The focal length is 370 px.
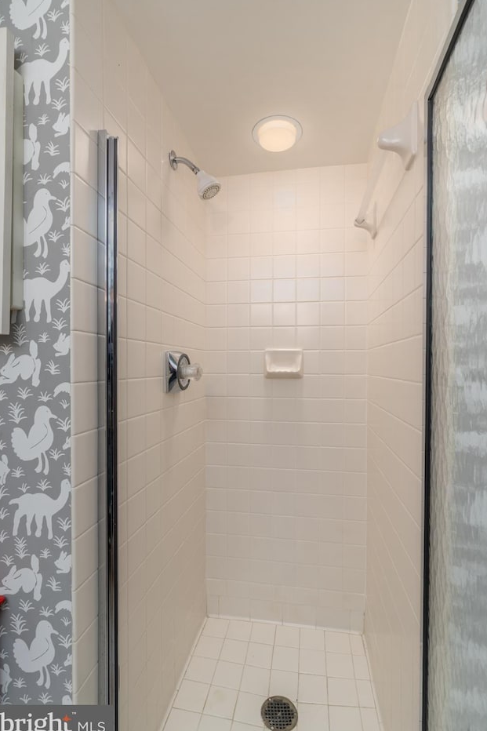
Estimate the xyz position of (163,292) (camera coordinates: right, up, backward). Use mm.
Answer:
(-299, 271, -1385)

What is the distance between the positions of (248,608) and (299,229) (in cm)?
192

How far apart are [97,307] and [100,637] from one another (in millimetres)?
822

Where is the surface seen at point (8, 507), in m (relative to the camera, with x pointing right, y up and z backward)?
(-0.54, -0.33, -0.85)

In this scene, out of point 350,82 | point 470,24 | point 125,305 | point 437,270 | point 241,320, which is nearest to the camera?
point 470,24

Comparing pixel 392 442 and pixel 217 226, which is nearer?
pixel 392 442

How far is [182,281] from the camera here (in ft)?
5.19

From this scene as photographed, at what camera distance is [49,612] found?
2.72 ft

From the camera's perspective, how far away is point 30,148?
0.85 meters

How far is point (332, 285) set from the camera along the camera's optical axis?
1821 millimetres

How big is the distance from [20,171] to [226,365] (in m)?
1.22

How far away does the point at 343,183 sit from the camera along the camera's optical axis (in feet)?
5.97

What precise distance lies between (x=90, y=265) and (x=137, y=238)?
1.05ft

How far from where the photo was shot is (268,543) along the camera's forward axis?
1859 mm

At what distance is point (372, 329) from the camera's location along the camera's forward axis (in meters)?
1.66

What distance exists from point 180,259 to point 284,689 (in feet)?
5.80

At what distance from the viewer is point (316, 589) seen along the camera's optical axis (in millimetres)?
1815

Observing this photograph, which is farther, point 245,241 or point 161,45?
point 245,241

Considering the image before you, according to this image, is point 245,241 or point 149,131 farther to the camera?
point 245,241

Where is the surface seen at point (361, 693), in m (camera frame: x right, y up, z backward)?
(0.46, -1.27, -1.43)

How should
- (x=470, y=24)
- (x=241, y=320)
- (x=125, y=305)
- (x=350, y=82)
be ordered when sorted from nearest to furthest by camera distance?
(x=470, y=24)
(x=125, y=305)
(x=350, y=82)
(x=241, y=320)

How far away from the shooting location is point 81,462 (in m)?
0.86

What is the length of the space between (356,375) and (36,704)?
62.2 inches
